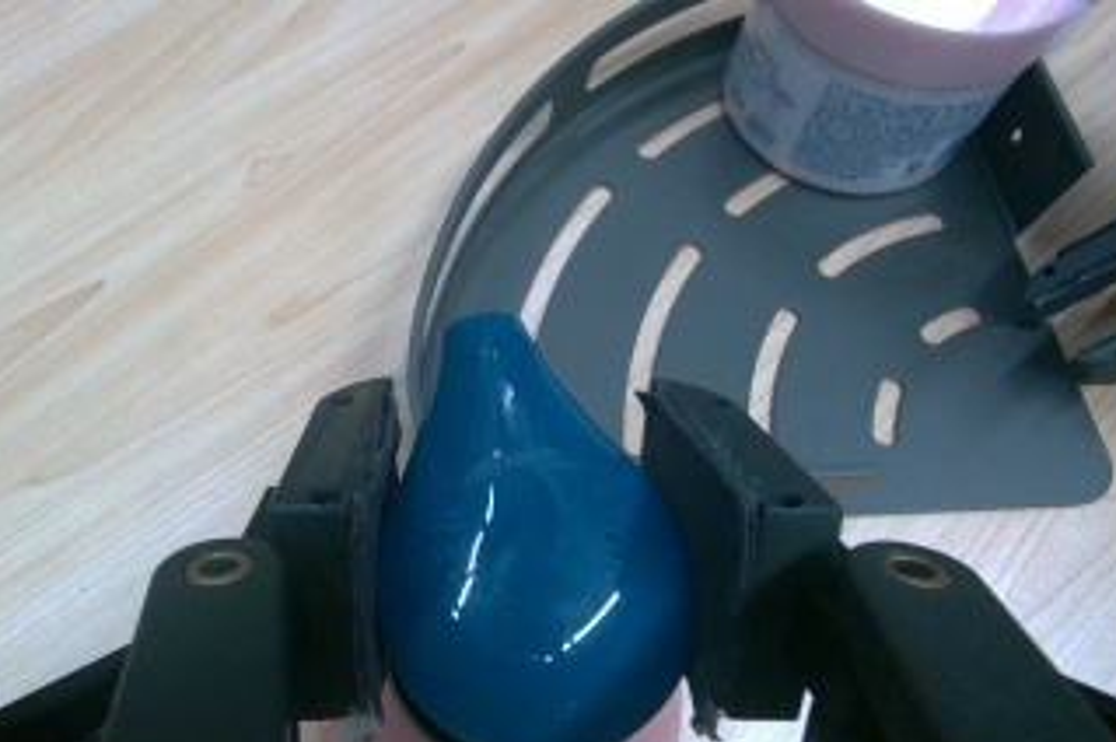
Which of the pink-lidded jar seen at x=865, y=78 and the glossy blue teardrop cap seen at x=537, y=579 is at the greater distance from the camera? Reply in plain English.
When the pink-lidded jar seen at x=865, y=78 and the glossy blue teardrop cap seen at x=537, y=579 are compared by camera distance, the farther is the pink-lidded jar.
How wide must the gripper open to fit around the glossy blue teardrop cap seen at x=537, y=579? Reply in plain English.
The width across the glossy blue teardrop cap seen at x=537, y=579 works out to 1.5 inches.
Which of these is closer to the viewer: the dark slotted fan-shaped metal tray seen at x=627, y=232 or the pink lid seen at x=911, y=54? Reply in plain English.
Looking at the dark slotted fan-shaped metal tray seen at x=627, y=232 and the pink lid seen at x=911, y=54, what sits nearer the lens is the pink lid.
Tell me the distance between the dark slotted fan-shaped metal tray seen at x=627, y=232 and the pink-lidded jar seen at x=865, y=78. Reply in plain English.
Taking depth into account, the dark slotted fan-shaped metal tray seen at x=627, y=232 and the pink-lidded jar seen at x=865, y=78 are 3.4 inches apart.
